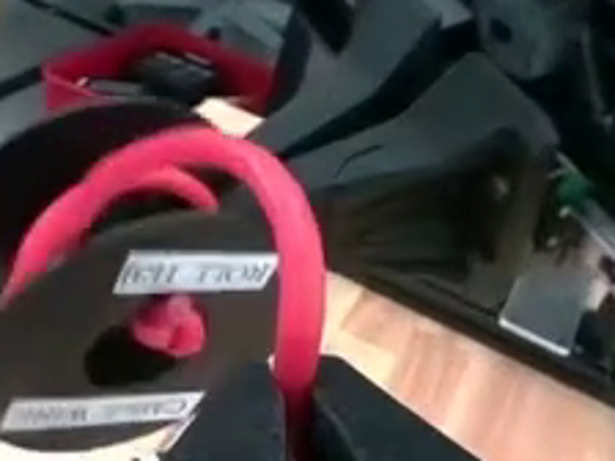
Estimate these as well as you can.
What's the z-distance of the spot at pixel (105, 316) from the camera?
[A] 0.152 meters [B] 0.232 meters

[A] 0.152 meters

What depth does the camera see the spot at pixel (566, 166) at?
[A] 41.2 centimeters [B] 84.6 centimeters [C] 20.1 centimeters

[C] 20.1 centimeters

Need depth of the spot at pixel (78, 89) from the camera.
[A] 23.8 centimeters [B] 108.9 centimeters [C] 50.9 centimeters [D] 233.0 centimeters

[D] 233.0 centimeters

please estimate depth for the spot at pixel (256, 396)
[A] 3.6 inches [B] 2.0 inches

[A] 3.6 inches

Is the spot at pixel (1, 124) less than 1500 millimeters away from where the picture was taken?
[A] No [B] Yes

[A] No

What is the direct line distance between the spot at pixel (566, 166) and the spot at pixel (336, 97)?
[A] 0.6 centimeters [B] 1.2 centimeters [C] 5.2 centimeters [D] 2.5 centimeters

[C] 5.2 centimeters

